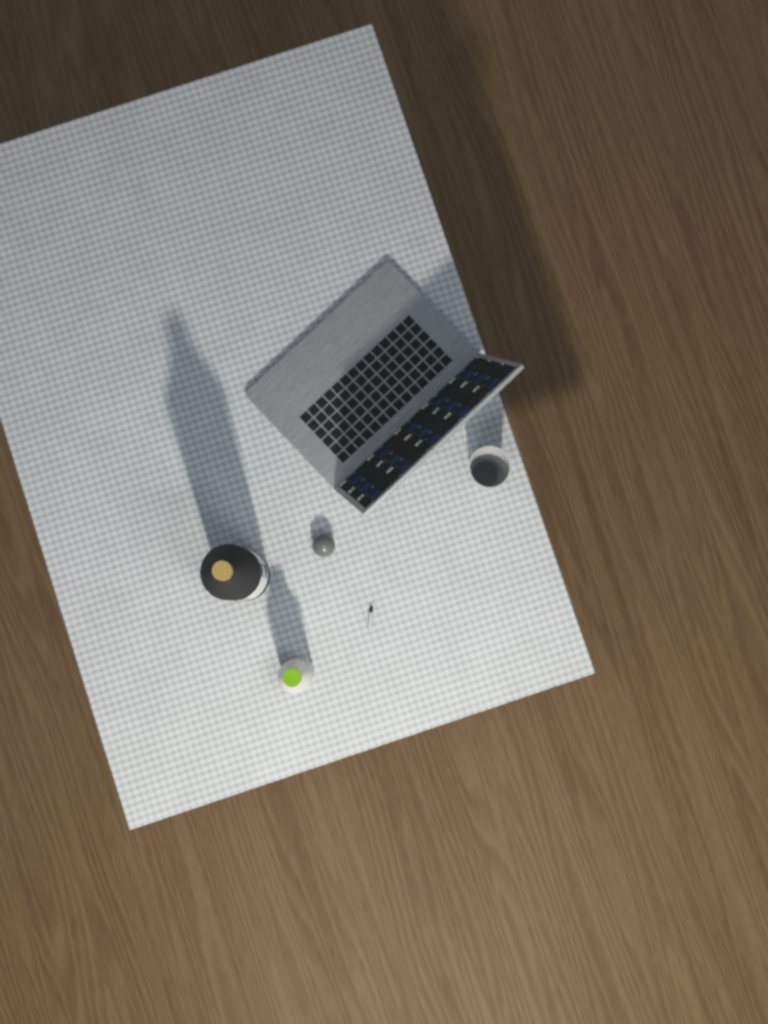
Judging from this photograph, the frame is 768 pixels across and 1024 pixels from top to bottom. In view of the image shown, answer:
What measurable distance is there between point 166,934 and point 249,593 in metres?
1.176

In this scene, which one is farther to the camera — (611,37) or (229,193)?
(611,37)

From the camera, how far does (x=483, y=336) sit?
2922 millimetres

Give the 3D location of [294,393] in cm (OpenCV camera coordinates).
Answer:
(-15.6, -20.7, 222.1)

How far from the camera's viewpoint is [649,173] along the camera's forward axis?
2.950 meters

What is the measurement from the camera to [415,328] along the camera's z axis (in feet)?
7.310

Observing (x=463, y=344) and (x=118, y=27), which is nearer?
(x=463, y=344)

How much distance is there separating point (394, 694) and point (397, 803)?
0.732 metres

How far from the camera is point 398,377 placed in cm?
222.2

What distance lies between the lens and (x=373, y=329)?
2.229 metres

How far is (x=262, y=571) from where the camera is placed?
2075 mm

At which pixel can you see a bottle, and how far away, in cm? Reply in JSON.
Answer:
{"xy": [234, 573], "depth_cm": 192.5}

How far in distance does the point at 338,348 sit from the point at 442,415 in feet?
0.823

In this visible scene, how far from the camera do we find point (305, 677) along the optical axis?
2.073 metres

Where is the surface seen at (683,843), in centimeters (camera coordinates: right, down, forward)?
(66.8, 74.0, 283.6)

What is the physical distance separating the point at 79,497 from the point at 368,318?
1.951 ft

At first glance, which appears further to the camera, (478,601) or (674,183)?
(674,183)

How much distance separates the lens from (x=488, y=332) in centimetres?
292.3
